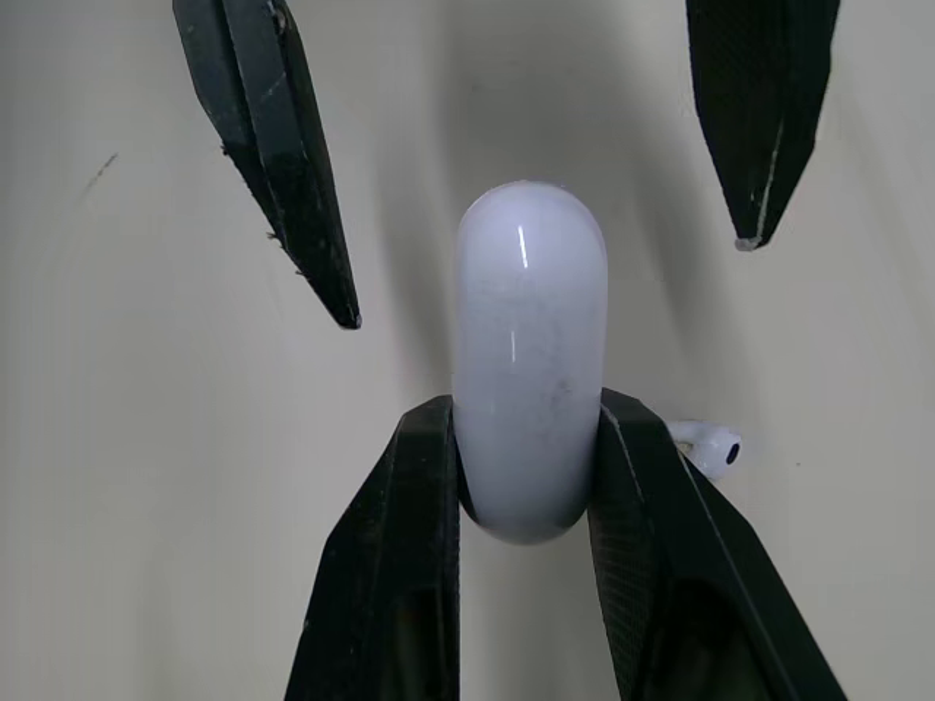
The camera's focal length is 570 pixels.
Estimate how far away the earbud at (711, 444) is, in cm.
15.0
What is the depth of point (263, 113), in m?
0.080
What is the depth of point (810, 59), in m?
0.079
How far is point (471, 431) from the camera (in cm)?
7.6
